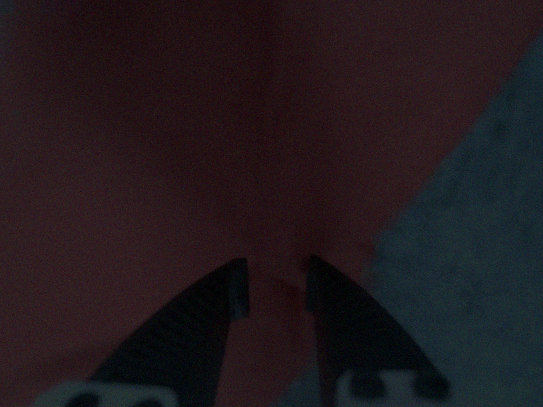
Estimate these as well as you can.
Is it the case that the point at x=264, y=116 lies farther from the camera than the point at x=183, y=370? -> Yes.
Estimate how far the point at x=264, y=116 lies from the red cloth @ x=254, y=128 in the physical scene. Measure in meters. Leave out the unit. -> 0.005
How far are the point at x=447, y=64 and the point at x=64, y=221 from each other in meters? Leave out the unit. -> 0.140
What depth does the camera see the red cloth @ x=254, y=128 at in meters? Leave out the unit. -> 0.130
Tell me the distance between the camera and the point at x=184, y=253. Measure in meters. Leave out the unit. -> 0.145
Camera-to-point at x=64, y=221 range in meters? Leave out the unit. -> 0.139
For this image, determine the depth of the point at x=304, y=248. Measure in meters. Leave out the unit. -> 0.143
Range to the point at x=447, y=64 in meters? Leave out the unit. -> 0.121
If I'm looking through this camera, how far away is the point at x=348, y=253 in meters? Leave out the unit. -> 0.145
